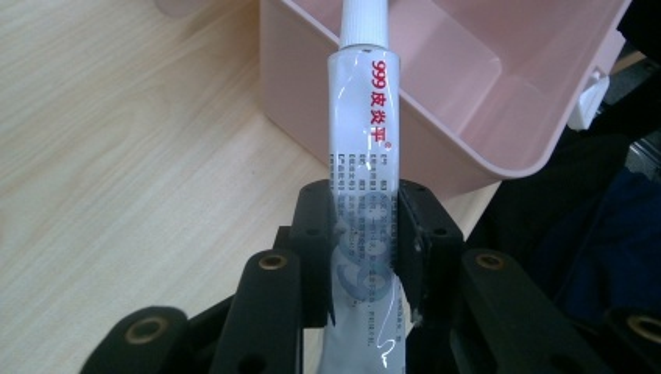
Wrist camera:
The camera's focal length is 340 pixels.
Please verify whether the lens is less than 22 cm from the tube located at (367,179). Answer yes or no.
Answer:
yes
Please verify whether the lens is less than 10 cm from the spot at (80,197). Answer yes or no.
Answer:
no
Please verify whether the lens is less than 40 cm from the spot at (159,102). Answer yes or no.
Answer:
yes
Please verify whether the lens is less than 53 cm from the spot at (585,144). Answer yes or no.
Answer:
yes
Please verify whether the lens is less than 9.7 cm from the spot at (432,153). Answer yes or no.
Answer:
no
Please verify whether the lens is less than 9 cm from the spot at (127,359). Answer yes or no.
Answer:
yes
